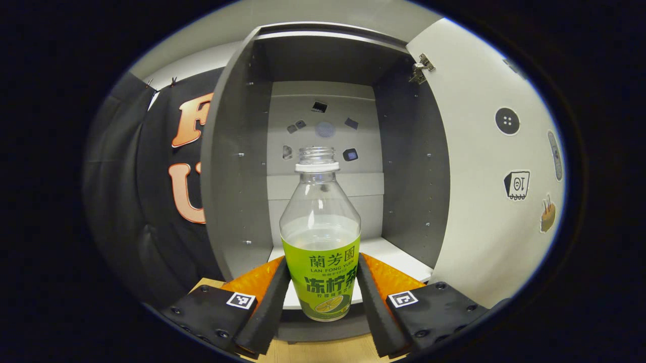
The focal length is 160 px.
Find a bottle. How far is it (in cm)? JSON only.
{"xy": [319, 220], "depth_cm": 10.2}
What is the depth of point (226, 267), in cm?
15.0
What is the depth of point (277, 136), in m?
0.438
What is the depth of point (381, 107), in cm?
43.9
